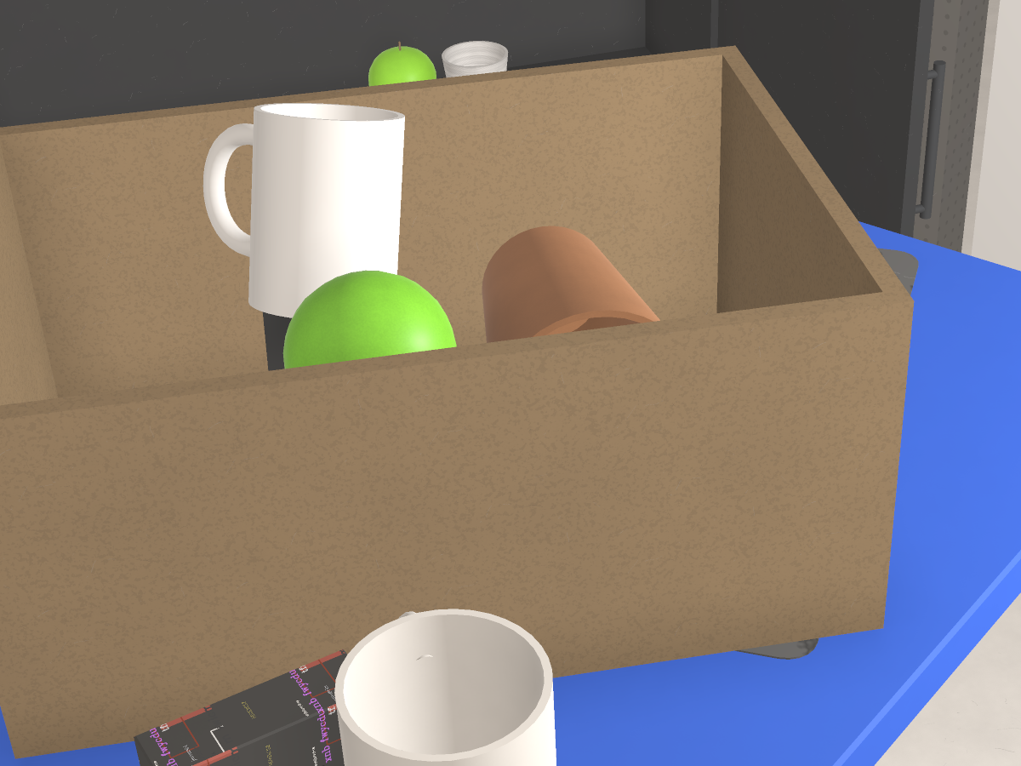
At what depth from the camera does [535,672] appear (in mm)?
627

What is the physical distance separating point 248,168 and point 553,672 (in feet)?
0.99

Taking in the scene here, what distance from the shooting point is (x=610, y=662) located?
0.77 meters

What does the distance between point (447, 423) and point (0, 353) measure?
0.23m

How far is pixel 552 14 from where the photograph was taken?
2.14 m

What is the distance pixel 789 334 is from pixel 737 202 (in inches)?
8.98

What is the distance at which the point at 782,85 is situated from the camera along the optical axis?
183.1 centimetres

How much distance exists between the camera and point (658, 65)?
2.941 feet

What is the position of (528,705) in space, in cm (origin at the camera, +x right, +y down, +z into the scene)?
(0.7, 11.7, 64.3)

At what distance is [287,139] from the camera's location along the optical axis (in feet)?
2.53

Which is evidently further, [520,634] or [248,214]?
[248,214]

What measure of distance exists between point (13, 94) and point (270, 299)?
1337 millimetres

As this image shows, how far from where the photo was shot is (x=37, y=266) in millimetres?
900

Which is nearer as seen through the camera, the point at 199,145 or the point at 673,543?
the point at 673,543

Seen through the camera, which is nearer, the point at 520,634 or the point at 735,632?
the point at 520,634

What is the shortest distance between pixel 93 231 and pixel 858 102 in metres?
0.97

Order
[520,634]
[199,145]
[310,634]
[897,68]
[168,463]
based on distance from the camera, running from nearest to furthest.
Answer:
1. [520,634]
2. [168,463]
3. [310,634]
4. [199,145]
5. [897,68]

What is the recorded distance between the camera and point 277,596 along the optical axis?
721 millimetres

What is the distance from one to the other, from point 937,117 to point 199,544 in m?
1.11

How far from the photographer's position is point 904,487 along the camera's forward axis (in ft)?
2.87

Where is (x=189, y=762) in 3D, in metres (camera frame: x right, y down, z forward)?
(-0.117, 0.138, 0.644)

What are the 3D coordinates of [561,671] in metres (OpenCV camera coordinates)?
(0.022, 0.125, 0.770)

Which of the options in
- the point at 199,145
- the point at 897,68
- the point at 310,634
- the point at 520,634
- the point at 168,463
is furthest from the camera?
the point at 897,68
